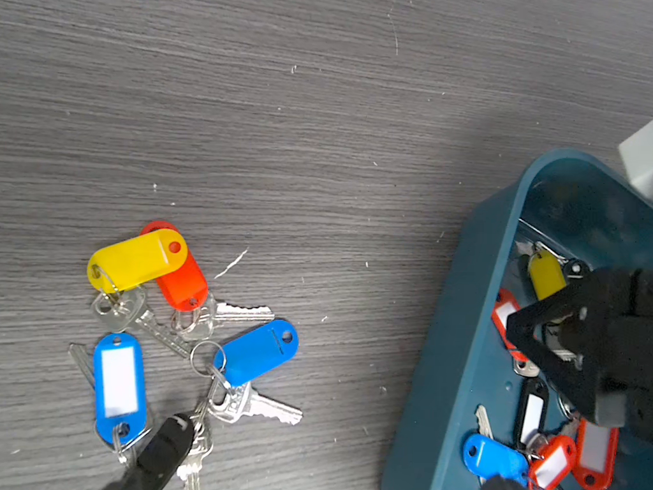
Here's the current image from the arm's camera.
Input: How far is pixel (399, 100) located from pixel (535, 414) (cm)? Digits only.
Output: 21.6
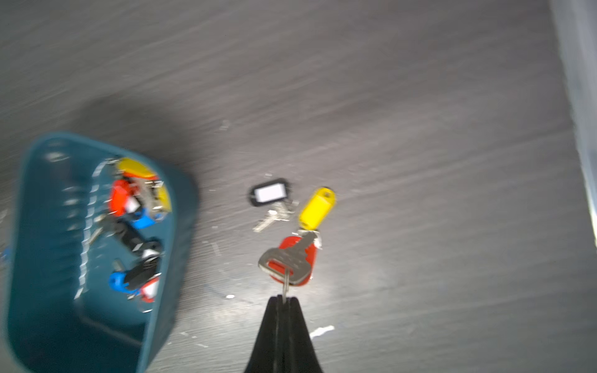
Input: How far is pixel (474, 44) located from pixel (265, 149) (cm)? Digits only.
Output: 22.7
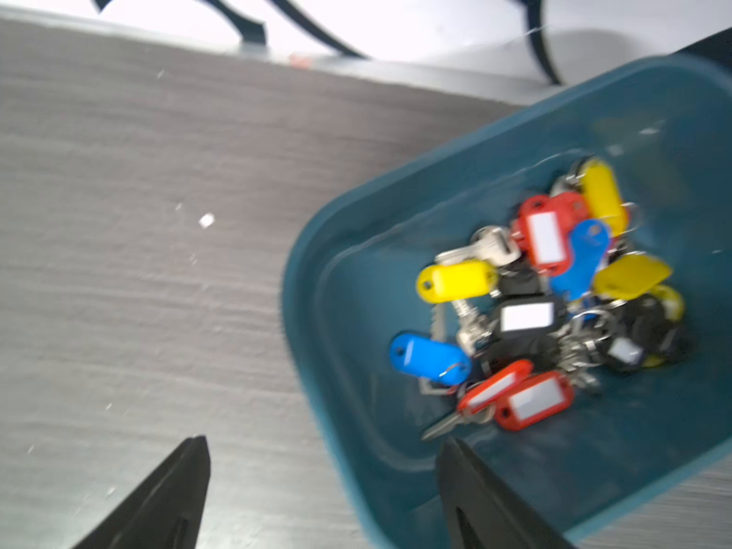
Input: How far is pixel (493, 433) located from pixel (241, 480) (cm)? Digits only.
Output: 16.1
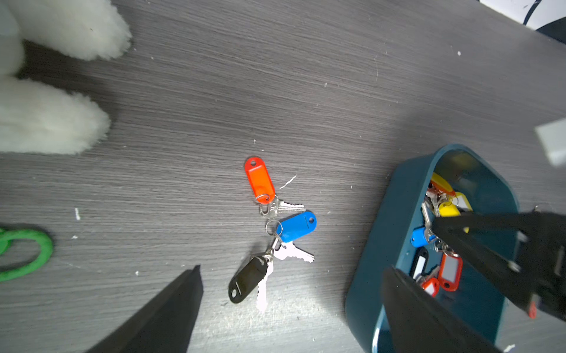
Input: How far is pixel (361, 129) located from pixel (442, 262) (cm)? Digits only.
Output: 21.2
